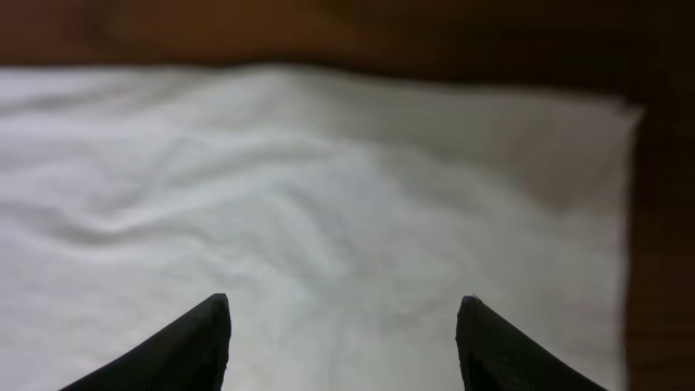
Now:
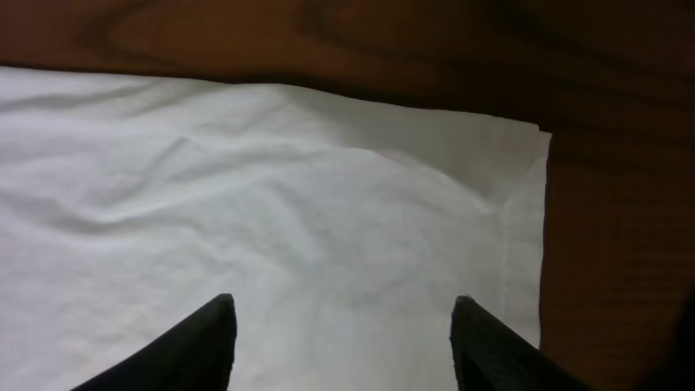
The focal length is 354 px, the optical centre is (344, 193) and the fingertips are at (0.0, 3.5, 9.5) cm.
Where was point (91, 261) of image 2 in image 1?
[93, 271]
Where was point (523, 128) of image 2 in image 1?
[597, 113]
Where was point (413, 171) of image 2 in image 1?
[451, 168]
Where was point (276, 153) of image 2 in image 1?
[287, 151]
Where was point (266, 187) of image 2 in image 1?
[276, 190]
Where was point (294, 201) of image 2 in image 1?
[310, 206]
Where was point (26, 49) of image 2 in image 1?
[20, 47]
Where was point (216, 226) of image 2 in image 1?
[223, 235]
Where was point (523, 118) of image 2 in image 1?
[603, 87]
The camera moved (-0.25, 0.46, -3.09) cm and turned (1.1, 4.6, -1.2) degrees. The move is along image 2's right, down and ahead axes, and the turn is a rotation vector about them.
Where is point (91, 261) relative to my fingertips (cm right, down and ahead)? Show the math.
In image 1: (93, 271)
Lens distortion: small
Corrected for the turn = (93, 271) rotated by (-1.1, -4.6, 1.2) degrees = (45, 277)
Shift in x = 45 − 91 = -46 px
Pixels from centre = 45 − 344 = -299 px
Depth = (focal length × move right − pixels from centre × move ahead) ÷ shift = (354 × (-0.25) − (-299) × (-3.09)) ÷ (-46) = (-88.5 − 923.91) ÷ (-46) = -1012.41 ÷ (-46) = 22.0 cm
Right of the camera ≈ -15.9 cm
Down from the camera ≈ 4.2 cm
Offset = (right, down, depth) − fingertips = (-15.9, 4.2, 22.0) − (0.0, 3.5, 9.5) = (-15.9, 0.7, 12.5) cm
If I closed now, would that point be between the fingertips? no
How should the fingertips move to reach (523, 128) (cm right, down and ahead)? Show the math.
In image 1: (597, 113)
Lens distortion: small
Corrected for the turn = (597, 113) rotated by (-1.1, -4.6, 1.2) degrees = (557, 129)
Shift in x = 557 − 523 = 34 px
Pixels from centre = 557 − 344 = 213 px
Depth = (focal length × move right − pixels from centre × move ahead) ÷ shift = (354 × (-0.25) − 213 × (-3.09)) ÷ 34 = (-88.5 − (-658.17)) ÷ 34 = 569.67 ÷ 34 = 16.8 cm
Right of the camera = (x − centre x) × depth ÷ focal length = (523 − 344) × 16.8 ÷ 354 = 8.5 cm
Down from the camera = (y − centre y) × depth ÷ focal length = (128 − 193) × 16.8 ÷ 354 = -3.1 cm
Offset = (right, down, depth) − fingertips = (8.5, -3.1, 16.8) − (0.0, 3.5, 9.5) = (8.5, -6.6, 7.3) cm
If I closed now, would that point be between the fingertips? no
